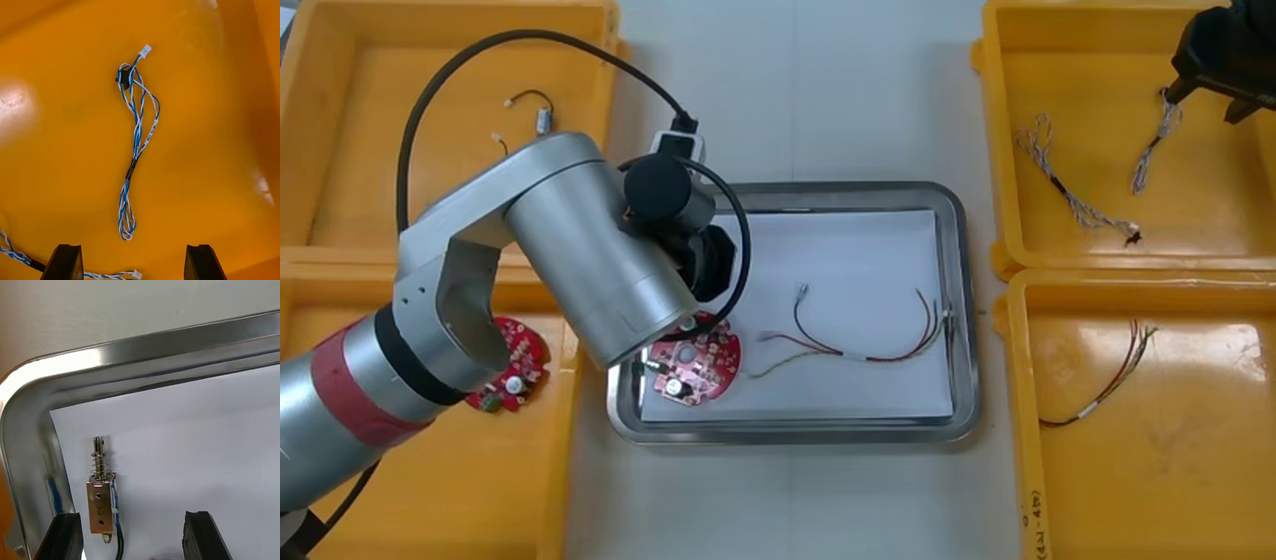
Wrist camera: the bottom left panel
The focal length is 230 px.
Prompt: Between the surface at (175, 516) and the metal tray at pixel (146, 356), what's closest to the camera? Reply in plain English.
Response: The metal tray at pixel (146, 356), it seems.

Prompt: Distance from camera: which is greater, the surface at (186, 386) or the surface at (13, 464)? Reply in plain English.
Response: I think the surface at (186, 386).

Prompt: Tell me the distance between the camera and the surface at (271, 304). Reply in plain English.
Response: It's roughly 13.4cm from the lens.

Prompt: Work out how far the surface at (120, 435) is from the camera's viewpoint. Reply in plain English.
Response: It's about 13.6cm away.

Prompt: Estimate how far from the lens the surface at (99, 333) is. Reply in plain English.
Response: The camera is 13.4cm from the surface at (99, 333).

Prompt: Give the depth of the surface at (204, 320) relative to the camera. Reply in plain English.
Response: Depth: 13.4cm.

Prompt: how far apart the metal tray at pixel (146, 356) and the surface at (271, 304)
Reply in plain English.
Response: It comes to 9.0cm.

